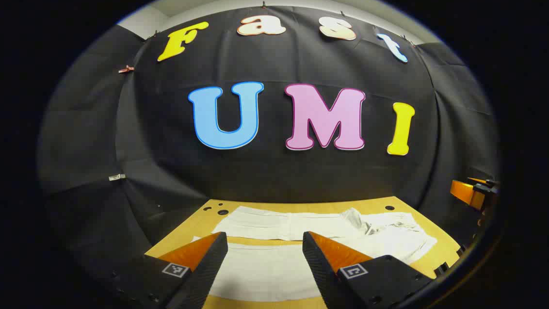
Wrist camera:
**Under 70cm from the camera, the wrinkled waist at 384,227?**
yes

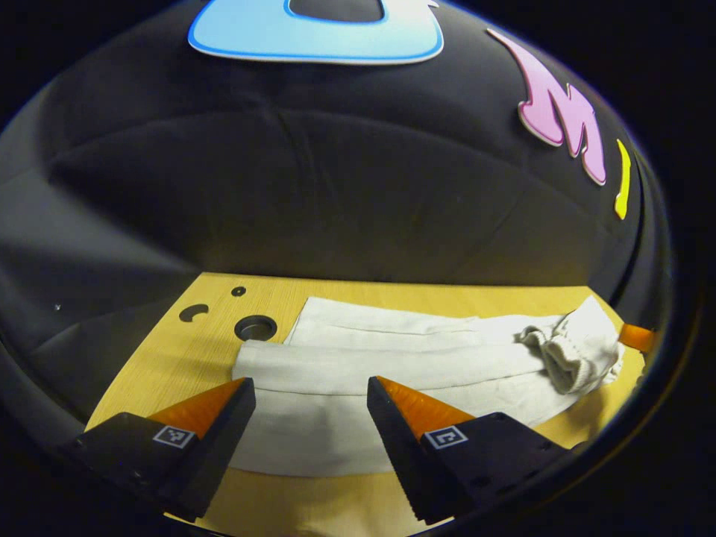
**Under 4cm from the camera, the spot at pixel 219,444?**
no

